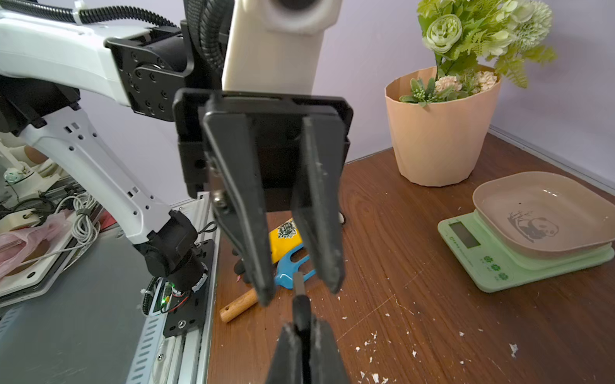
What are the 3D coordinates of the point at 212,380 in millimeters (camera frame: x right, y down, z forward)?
(-139, 256, 371)

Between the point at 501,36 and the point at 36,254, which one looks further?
the point at 36,254

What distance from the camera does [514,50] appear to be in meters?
0.418

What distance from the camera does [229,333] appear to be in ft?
1.379

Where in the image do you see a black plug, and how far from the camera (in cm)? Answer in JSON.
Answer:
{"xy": [299, 304], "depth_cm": 9.6}

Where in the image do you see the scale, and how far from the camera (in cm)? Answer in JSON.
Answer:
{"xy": [493, 258], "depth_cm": 39.0}

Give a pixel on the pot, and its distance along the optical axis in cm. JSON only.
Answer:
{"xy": [436, 139], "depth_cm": 48.3}

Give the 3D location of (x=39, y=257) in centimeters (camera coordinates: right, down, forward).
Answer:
(-65.0, 14.9, 60.4)

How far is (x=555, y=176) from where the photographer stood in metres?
0.422

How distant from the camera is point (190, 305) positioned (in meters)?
0.467

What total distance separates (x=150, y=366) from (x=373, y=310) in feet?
1.196

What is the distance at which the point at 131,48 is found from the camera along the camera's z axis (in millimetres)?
207

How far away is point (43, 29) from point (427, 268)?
0.539 m

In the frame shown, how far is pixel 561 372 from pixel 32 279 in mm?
942

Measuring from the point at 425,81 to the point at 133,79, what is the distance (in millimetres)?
578

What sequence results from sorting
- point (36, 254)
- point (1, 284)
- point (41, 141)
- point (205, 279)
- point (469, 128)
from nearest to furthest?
point (41, 141)
point (469, 128)
point (205, 279)
point (1, 284)
point (36, 254)

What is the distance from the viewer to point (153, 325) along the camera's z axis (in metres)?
0.465

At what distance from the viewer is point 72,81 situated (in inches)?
9.69

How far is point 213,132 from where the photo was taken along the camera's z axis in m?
0.119

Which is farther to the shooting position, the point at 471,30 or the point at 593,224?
the point at 471,30
